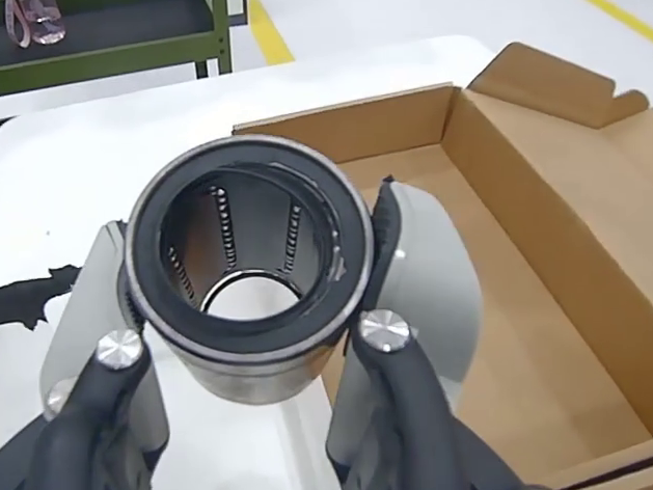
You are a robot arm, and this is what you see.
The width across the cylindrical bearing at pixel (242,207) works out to 5.2cm.
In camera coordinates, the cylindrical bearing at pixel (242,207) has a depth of 12.6cm.
